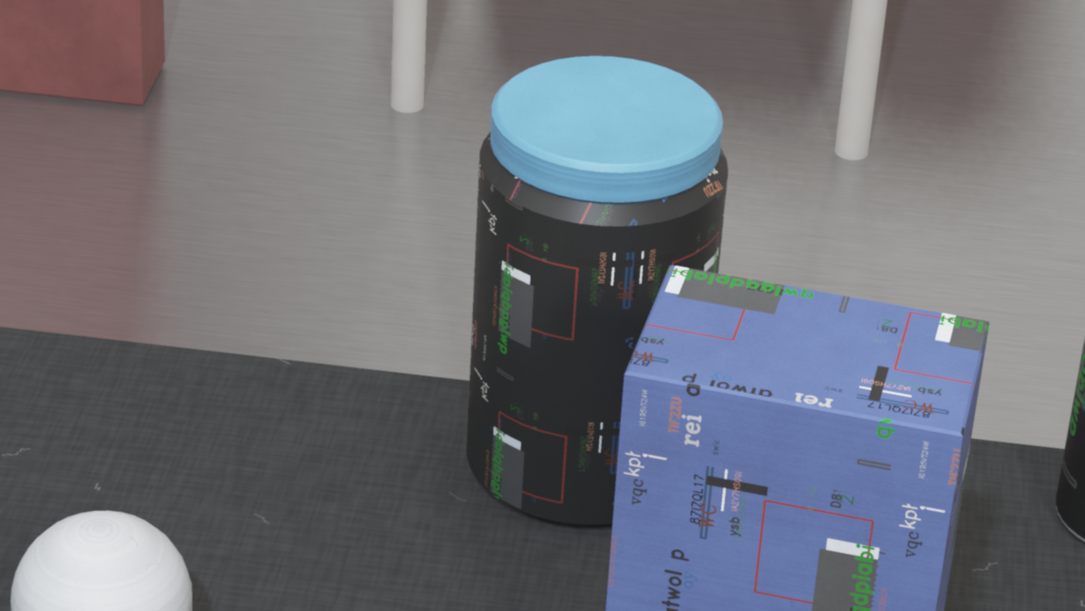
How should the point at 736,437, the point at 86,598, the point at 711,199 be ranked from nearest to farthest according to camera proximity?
the point at 736,437, the point at 86,598, the point at 711,199

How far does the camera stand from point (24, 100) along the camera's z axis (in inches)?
98.32

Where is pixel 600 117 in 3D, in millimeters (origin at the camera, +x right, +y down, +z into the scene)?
(19, -61, 966)

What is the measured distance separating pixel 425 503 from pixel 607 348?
0.326ft

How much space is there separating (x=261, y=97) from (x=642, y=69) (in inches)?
61.20

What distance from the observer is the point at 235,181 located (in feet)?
7.88

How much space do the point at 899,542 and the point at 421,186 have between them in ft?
5.30

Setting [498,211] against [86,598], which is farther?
[498,211]

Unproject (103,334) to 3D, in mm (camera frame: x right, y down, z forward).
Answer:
(-328, 22, 2207)

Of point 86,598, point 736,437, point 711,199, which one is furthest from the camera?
point 711,199

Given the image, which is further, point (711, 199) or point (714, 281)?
point (711, 199)

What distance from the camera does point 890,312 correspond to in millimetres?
840

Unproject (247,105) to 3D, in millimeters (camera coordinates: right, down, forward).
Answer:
(-251, -170, 2508)

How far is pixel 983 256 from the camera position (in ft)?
7.75

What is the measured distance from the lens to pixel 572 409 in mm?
987

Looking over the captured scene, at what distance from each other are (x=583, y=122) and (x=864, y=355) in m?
0.18

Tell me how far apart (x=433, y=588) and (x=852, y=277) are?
4.503 feet

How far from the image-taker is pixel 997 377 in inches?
87.32

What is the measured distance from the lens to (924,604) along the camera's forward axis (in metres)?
0.82

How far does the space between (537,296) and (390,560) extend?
107 millimetres

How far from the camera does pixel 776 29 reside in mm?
2675

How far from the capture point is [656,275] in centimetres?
96.2

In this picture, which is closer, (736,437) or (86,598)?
(736,437)
